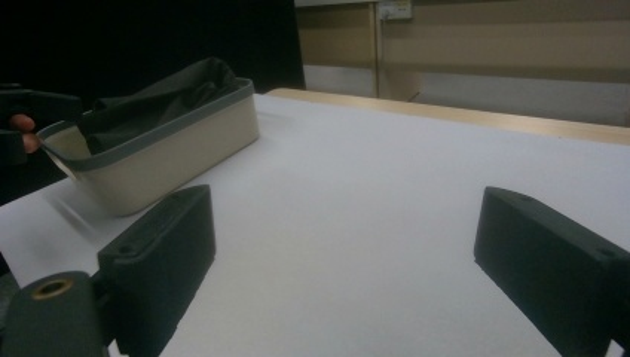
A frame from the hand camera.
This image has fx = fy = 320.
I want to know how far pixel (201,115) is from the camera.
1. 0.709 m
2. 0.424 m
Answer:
2
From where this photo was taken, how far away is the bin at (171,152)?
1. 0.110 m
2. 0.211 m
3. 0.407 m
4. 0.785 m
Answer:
3
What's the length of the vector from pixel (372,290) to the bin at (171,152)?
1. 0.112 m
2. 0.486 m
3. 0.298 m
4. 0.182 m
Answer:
3
